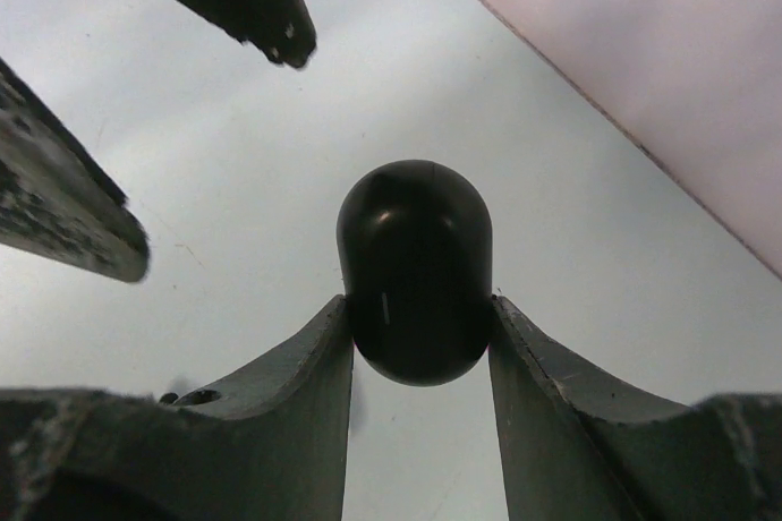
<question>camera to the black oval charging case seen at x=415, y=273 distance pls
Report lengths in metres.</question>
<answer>The depth is 0.118 metres.</answer>
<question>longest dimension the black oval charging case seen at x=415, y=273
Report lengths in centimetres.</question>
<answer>Around 6.2 centimetres, longest side.</answer>
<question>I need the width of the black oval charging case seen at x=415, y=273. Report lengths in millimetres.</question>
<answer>Looks like 38 millimetres.</answer>
